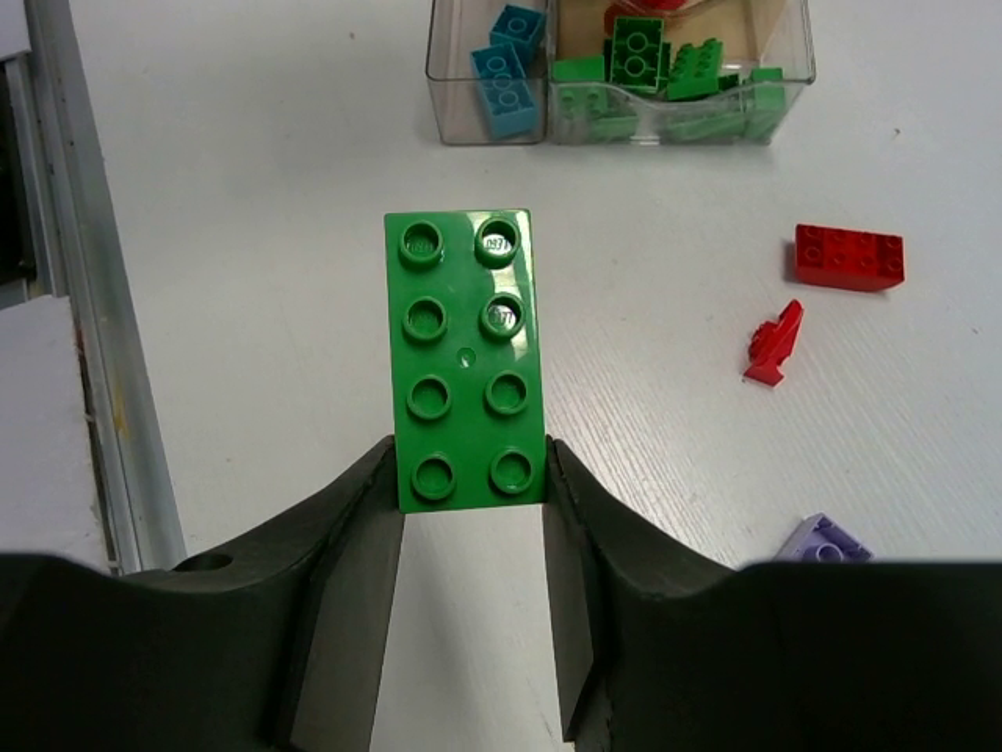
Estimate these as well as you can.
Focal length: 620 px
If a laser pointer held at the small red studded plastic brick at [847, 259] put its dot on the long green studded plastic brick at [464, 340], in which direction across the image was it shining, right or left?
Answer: left
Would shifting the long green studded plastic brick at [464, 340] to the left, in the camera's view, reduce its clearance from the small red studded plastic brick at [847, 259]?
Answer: no
